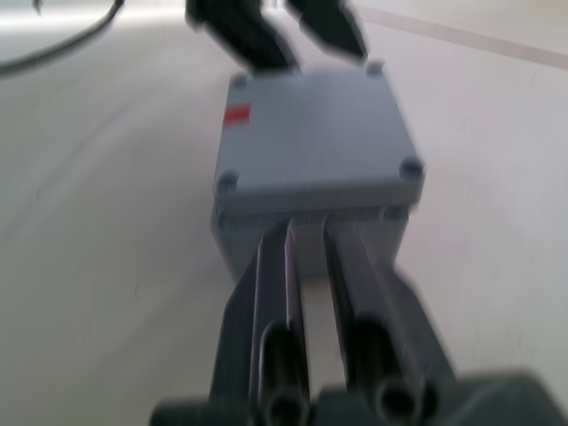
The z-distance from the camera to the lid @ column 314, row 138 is one hundred twenty millimetres.
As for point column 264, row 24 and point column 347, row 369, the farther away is point column 264, row 24.
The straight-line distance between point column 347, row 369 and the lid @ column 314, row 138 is seventy-five millimetres.
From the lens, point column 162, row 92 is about two hundred fifty-four millimetres away.
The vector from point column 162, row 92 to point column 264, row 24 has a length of one hundred seventeen millimetres.
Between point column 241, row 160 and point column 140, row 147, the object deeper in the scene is point column 140, row 147.
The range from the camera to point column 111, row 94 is two hundred fifty-three millimetres.
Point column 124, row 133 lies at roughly two hundred twenty-four millimetres from the camera.
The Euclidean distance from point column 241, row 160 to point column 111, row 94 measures one hundred ninety millimetres.
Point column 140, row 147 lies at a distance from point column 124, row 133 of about twenty millimetres.
